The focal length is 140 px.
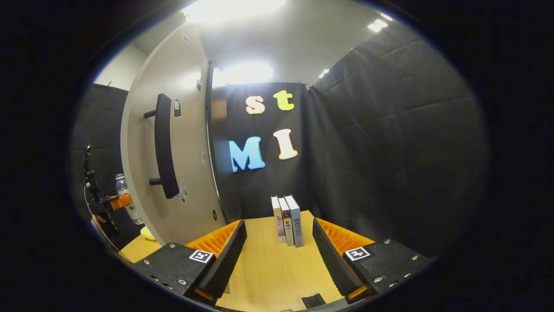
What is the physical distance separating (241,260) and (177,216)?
0.43 meters

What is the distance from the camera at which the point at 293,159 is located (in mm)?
1117

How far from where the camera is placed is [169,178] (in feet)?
0.42

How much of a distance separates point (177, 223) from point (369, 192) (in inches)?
31.45

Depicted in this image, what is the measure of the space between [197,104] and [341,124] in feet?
2.72

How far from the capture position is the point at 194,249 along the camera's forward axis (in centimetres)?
6.5

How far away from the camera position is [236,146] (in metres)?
1.09

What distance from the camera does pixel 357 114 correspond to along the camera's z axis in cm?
67.0

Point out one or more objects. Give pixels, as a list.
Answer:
- table (268, 277)
- bottle (133, 212)

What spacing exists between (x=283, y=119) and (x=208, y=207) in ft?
3.47

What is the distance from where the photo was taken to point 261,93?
122.3 cm

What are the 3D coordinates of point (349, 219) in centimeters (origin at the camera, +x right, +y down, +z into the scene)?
(43.9, 42.3, 69.9)

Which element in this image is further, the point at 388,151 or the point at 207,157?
the point at 388,151

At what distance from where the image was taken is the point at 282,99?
124.2 centimetres

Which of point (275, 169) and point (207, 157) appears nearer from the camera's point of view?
point (207, 157)

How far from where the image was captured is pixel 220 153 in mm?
490

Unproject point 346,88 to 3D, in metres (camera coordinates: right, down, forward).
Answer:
(0.448, -0.519, 0.716)

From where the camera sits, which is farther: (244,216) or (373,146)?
(244,216)
